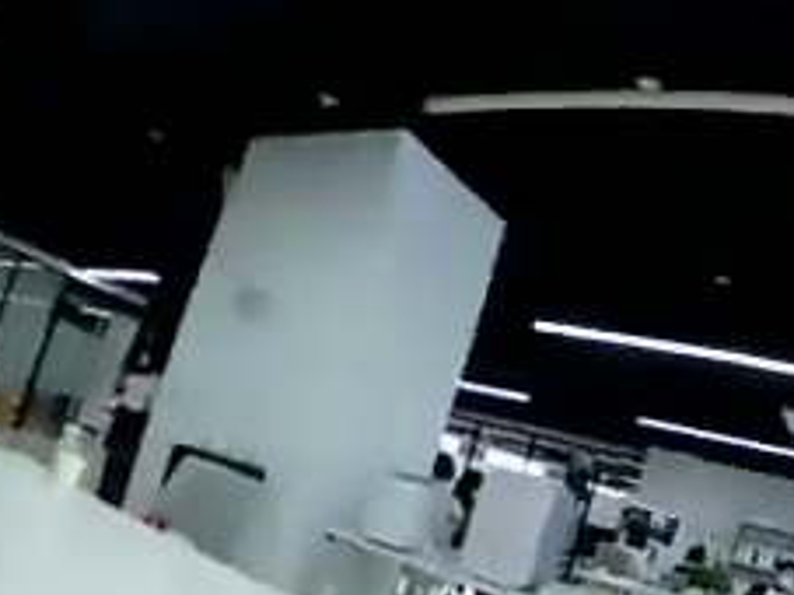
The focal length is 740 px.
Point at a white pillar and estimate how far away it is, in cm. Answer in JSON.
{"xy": [327, 327], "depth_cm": 323.6}
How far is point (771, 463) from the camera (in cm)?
486.7
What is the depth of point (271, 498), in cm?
310.1
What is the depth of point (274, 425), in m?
3.23
